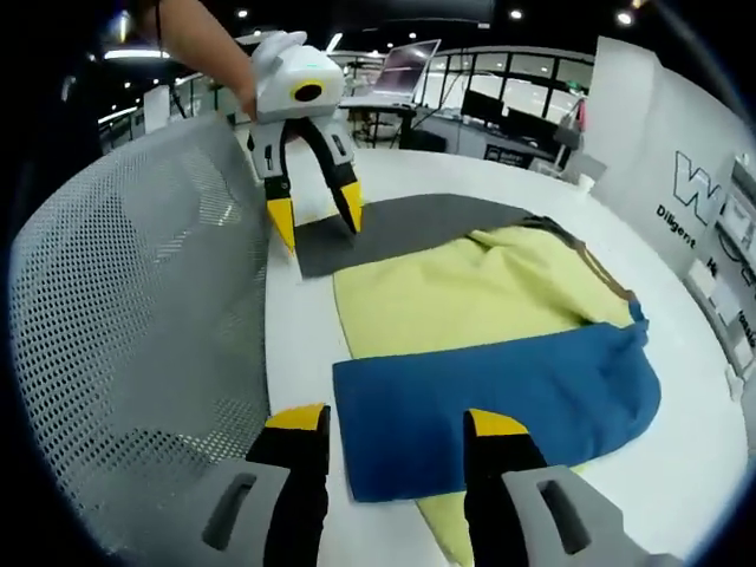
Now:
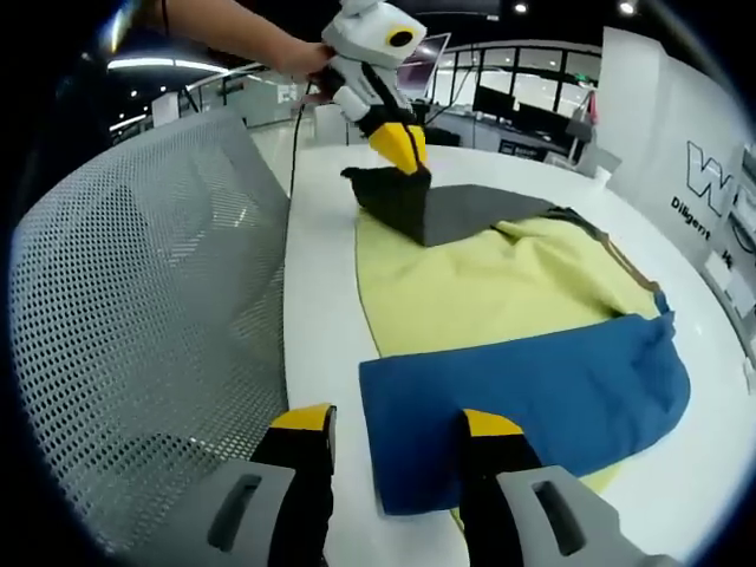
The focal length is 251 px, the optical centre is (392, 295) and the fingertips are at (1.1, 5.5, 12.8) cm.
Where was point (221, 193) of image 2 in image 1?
[207, 193]
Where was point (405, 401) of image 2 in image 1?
[375, 400]
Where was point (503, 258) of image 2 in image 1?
[474, 266]
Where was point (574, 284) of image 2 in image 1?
[544, 293]
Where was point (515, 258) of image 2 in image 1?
[485, 267]
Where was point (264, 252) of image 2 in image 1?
[246, 253]
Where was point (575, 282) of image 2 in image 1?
[545, 292]
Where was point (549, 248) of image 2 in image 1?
[520, 258]
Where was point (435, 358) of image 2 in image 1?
[404, 361]
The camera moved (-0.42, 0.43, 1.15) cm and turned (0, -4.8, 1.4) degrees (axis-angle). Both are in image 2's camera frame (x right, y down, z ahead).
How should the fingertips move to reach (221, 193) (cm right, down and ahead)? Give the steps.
Match in image 1: (207, 193)
Lens distortion: too large to triangulate
Depth by eye ≈ 16.7 cm
Right of the camera ≈ -14.9 cm
Down from the camera ≈ -9.0 cm
From the fingertips = (right, down, depth) − fingertips = (-14.9, -9.0, 16.7) − (1.1, 5.5, 12.8) = (-16.0, -14.5, 3.9) cm
Between the fingers? no
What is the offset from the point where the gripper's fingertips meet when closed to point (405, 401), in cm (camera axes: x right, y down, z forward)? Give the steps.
Match in image 1: (375, 400)
Lens distortion: small
Without the rotation = (375, 400) rotated by (0, 4.8, -1.4) degrees = (399, 400)
Shift in x = 399 − 405 = -6 px, too small to triangulate
Depth by eye ≈ 12.5 cm
Right of the camera ≈ 0.7 cm
Down from the camera ≈ 5.6 cm
From the fingertips = (right, down, depth) − fingertips = (0.7, 5.6, 12.5) − (1.1, 5.5, 12.8) = (-0.4, 0.1, -0.3) cm
Between the fingers? yes
